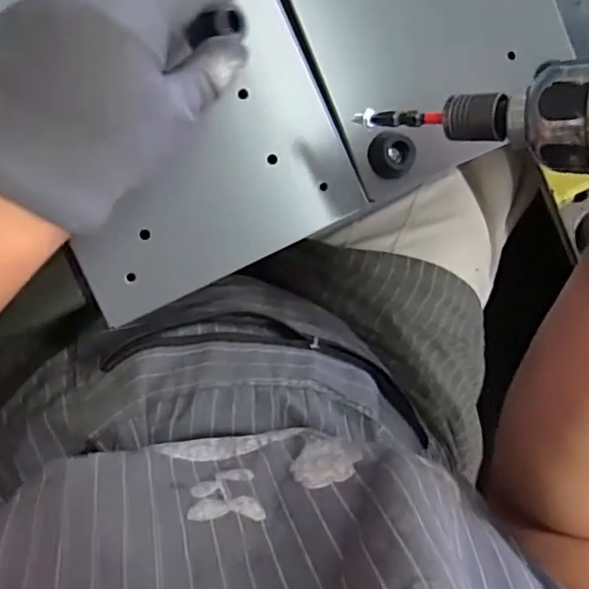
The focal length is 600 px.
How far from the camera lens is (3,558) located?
0.221 metres

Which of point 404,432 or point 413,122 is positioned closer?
point 413,122

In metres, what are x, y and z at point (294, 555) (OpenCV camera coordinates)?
(-0.001, 0.096, 0.241)

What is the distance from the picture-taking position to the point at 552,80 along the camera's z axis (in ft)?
0.631

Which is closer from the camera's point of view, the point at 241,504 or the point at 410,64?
the point at 241,504

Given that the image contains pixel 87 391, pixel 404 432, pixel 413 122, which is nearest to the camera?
pixel 413 122

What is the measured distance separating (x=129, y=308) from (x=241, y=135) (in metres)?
0.104

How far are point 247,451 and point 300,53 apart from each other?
204 millimetres

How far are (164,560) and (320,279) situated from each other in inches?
11.57

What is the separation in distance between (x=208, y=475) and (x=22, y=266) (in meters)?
0.124

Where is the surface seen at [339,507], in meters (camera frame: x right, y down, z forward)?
(0.017, 0.083, 0.255)

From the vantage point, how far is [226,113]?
295 millimetres

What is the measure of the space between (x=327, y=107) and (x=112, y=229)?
5.09 inches

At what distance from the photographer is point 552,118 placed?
0.191 m

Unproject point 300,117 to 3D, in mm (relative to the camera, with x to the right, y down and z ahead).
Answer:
(3, -94, 305)

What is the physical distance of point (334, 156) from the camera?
1.023ft

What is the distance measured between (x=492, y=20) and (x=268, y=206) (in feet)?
0.548

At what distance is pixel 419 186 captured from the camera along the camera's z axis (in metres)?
0.508

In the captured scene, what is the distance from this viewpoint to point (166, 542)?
0.234 m

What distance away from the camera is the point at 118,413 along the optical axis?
1.088 feet

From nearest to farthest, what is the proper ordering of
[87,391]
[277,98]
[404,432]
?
1. [277,98]
2. [87,391]
3. [404,432]

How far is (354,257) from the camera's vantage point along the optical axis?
0.492 meters

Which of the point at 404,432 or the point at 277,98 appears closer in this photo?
the point at 277,98
